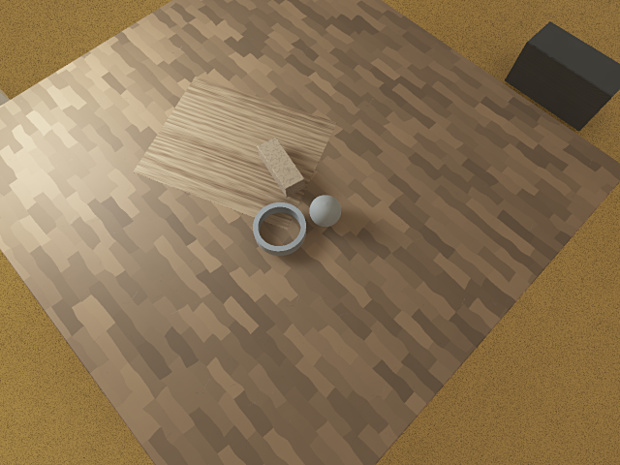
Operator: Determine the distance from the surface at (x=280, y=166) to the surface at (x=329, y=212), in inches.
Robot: 5.4
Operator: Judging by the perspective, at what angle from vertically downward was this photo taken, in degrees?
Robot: 23
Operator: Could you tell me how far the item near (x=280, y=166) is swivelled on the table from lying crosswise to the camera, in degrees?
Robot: 59
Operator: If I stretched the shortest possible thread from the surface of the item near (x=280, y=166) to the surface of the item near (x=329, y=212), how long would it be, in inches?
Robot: 1.7
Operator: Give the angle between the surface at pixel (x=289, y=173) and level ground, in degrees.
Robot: 0
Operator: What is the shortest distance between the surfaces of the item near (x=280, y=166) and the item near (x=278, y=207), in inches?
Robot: 0.9
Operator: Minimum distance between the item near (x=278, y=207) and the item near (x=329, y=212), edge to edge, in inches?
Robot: 0.4
